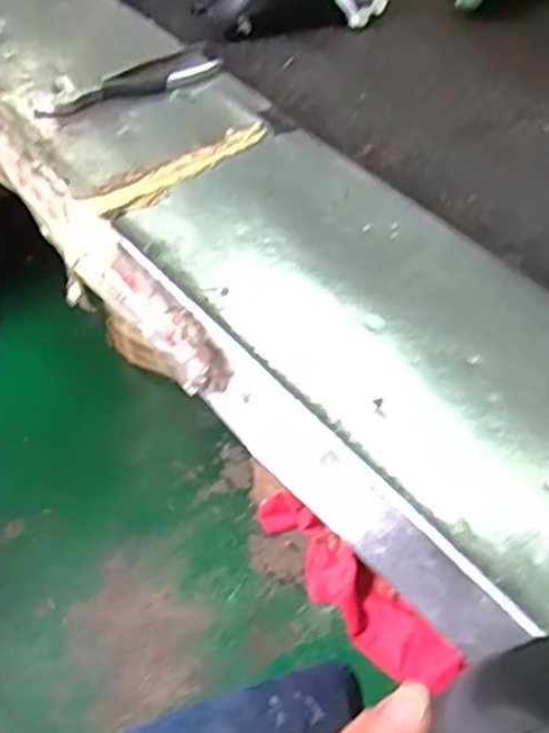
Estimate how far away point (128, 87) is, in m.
0.759
